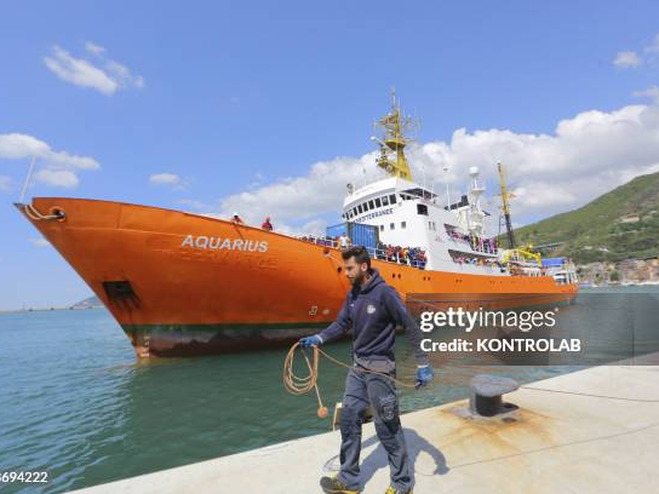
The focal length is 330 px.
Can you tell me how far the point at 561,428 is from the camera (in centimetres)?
335

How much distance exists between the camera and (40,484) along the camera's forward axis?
163 inches

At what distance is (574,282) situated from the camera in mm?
34206

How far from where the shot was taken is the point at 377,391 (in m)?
2.49

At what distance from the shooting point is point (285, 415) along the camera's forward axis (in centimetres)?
579

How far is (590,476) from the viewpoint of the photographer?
2463 mm

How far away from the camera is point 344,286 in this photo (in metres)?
11.9

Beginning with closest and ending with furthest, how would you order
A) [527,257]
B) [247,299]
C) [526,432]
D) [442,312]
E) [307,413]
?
[526,432] < [307,413] < [247,299] < [442,312] < [527,257]

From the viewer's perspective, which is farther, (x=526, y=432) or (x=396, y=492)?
(x=526, y=432)

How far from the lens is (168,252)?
30.2 ft

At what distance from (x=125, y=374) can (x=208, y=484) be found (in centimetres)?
894

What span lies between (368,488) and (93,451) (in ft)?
15.3

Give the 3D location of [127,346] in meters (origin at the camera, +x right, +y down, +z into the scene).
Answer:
(-10.77, 5.36, 17.91)

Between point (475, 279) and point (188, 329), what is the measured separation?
48.9 ft

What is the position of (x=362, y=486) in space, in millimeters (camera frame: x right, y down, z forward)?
(267, 1899, 2595)

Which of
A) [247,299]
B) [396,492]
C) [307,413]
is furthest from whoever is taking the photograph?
[247,299]

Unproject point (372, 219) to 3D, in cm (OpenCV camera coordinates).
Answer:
(250, -155, 1884)

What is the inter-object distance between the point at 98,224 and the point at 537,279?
2853cm

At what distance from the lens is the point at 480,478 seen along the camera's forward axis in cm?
252

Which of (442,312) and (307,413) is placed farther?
(442,312)

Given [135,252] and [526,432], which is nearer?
[526,432]

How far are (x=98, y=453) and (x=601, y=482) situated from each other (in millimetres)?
6071

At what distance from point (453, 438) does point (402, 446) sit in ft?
3.79
